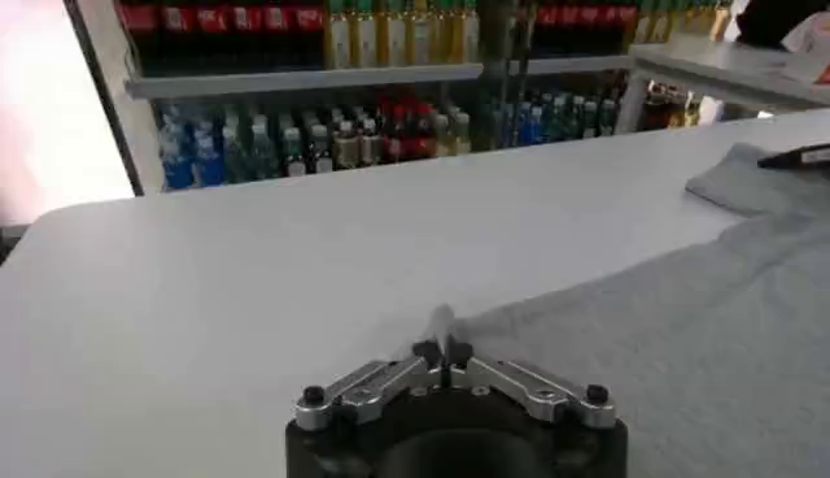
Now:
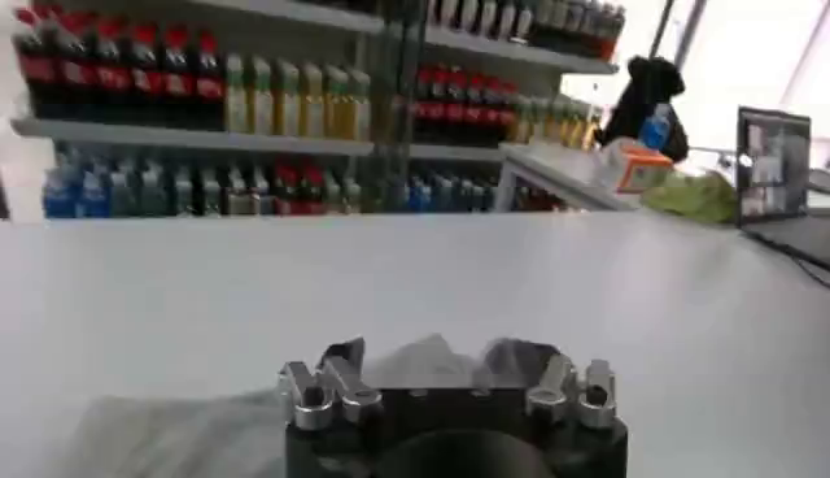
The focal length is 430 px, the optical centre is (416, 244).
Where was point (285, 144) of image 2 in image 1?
[391, 76]
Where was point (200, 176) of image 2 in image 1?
[303, 121]
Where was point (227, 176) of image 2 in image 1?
[332, 118]
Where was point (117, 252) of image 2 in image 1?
[385, 213]
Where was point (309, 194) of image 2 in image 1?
[417, 128]
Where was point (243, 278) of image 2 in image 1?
[550, 231]
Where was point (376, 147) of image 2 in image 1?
[486, 68]
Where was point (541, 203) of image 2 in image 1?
[658, 113]
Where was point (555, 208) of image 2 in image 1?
[674, 118]
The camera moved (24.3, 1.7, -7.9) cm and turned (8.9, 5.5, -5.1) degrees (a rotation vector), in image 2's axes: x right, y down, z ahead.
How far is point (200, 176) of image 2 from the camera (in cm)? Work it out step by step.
Same point in image 1: (303, 121)
Lens distortion: small
Corrected for the turn = (303, 121) rotated by (-8.9, -5.5, 5.1) degrees = (271, 177)
Disparity in x = 271 − 200 = 71 px
Pixels from centre = 271 − 416 = -145 px
Depth = (focal length × move right − pixels from centre × move ahead) ÷ disparity = (430 × 24.3 − (-145) × (-7.9)) ÷ 71 = (10449 − 1145.5) ÷ 71 = 9303.5 ÷ 71 = 131.0 cm
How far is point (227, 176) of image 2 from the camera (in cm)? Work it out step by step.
Same point in image 1: (332, 118)
Lens distortion: small
Corrected for the turn = (332, 118) rotated by (-8.9, -5.5, 5.1) degrees = (300, 177)
Disparity in x = 300 − 227 = 73 px
Pixels from centre = 300 − 416 = -116 px
Depth = (focal length × move right − pixels from centre × move ahead) ÷ disparity = (430 × 24.3 − (-116) × (-7.9)) ÷ 73 = (10449 − 916.4) ÷ 73 = 9532.6 ÷ 73 = 130.6 cm
